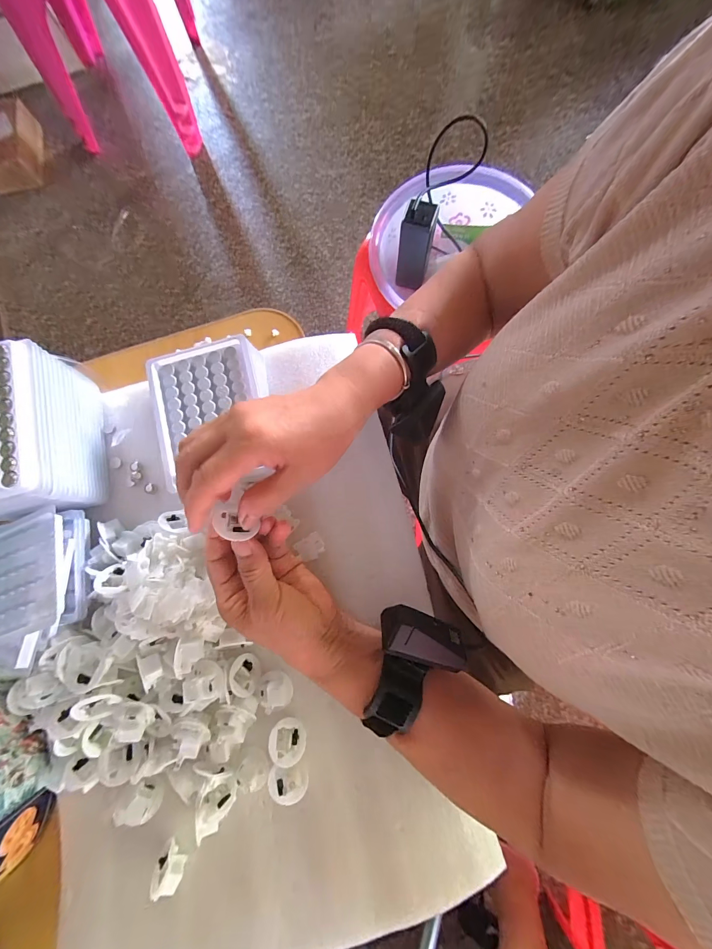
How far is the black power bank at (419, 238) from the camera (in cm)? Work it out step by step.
Opposite edges: (421, 196), (402, 288)
Physical size ≈ 16.0 cm
Size in pixels = √((421 - 402)² + (288 - 196)²) = 94 px
Focal length ≈ 330 px
Depth = focal length × physical size / size in pixels = 330 × 16.0 / 94 = 56.2 cm
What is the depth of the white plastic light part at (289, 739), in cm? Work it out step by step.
Opposite edges: (287, 717), (286, 768)
Physical size ≈ 4.5 cm
Size in pixels = √((287 - 286)² + (768 - 717)²) = 51 px
Depth = focal length × physical size / size in pixels = 330 × 4.5 / 51 = 29.1 cm
